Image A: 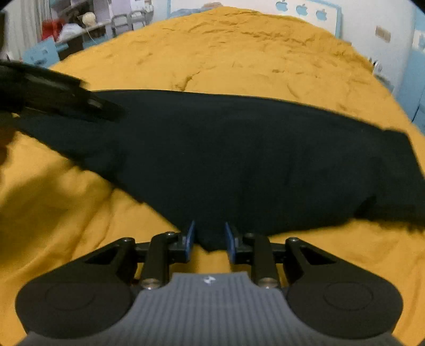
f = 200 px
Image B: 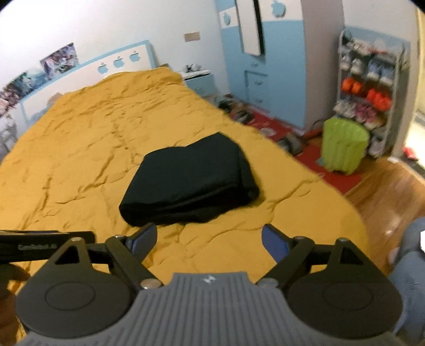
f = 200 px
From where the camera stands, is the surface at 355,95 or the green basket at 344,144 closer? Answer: The green basket at 344,144.
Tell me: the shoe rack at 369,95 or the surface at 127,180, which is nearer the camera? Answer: The surface at 127,180.
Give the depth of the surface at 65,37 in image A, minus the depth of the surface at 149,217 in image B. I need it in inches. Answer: 42.3 inches.
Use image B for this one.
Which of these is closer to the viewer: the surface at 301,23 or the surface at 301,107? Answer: The surface at 301,23.
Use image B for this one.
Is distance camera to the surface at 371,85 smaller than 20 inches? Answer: No.
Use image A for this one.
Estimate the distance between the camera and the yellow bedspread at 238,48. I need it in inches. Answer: Roughly 25.4 inches.
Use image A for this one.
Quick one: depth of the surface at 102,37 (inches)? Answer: Roughly 56.5 inches.
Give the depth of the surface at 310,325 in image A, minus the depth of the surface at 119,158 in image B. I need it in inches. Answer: -19.7 inches.
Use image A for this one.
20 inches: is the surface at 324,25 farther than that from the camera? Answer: Yes.
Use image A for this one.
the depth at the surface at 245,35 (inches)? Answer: Roughly 34.6 inches.
